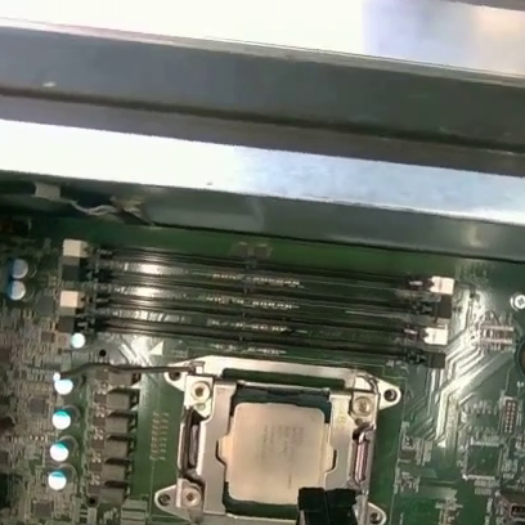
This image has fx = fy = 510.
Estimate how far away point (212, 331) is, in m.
0.22
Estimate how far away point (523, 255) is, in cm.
20.3
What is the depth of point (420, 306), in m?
0.21
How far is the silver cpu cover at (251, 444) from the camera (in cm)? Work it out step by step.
True size ≈ 8.2 cm
Endpoints: (181, 438), (371, 456)
Size in the image = √((371 − 181)² + (456 − 438)²) = 191 px
Depth = focal length × true size / size in the image = 510 × 8.2 / 191 = 21.9 cm
